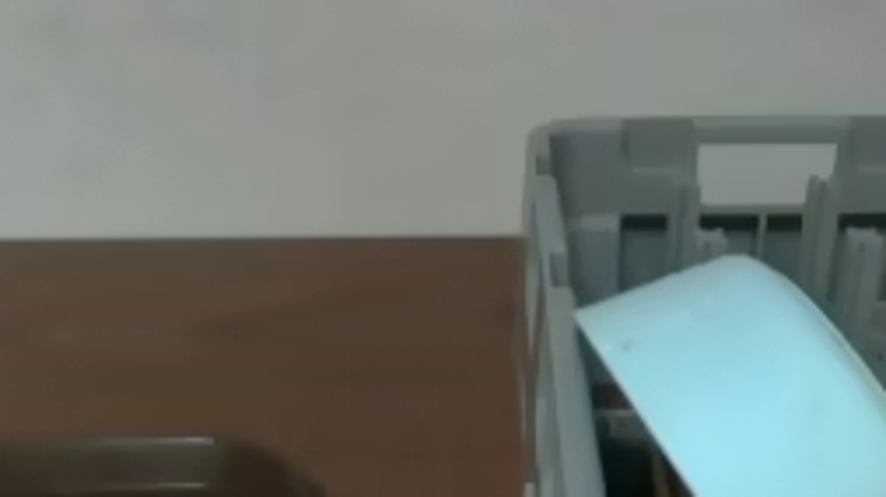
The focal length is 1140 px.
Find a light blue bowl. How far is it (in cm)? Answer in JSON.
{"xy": [786, 439], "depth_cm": 24.7}
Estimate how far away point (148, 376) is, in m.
0.491
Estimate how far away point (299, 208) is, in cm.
60.9
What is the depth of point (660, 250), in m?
0.496
